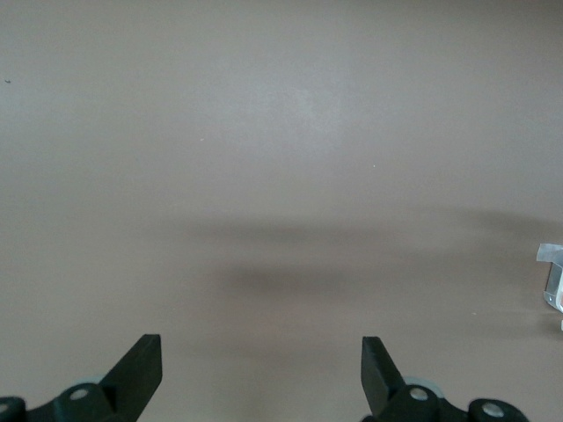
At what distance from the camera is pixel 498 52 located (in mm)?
508

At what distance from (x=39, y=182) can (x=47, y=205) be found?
3.9 centimetres

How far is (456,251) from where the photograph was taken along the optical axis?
558mm

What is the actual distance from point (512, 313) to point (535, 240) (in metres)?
0.130

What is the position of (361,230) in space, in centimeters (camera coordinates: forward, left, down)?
(55.6, -12.7, 2.6)

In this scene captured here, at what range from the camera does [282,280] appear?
1.876 feet

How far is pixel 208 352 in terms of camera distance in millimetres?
595

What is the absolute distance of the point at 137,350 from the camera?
136 millimetres

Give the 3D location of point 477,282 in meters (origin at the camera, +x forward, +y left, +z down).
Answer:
(0.566, -0.323, 0.114)

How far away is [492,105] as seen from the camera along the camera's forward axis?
0.520m

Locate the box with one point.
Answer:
[551, 272]

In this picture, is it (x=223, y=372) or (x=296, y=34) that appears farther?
(x=223, y=372)

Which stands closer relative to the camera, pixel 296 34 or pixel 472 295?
pixel 296 34

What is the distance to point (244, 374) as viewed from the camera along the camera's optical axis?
1.973 ft

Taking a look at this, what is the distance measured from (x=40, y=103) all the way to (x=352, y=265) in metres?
0.563

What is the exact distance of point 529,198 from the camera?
21.34 inches

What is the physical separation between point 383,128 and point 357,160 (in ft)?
0.203
